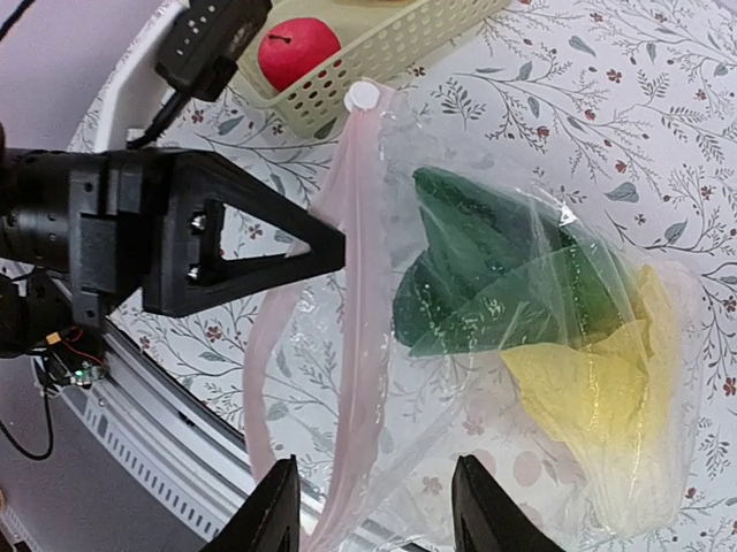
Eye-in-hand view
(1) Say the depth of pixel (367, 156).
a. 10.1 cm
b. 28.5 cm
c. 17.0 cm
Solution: c.
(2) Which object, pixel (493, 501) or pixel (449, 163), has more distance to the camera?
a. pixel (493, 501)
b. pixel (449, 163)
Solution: b.
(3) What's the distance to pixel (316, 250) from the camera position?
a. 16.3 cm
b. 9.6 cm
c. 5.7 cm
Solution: a.
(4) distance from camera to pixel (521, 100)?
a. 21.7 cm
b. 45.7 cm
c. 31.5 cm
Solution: c.
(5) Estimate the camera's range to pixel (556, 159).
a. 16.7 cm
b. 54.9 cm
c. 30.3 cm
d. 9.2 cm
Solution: c.
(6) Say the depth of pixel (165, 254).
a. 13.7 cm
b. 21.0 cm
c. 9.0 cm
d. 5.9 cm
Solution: a.
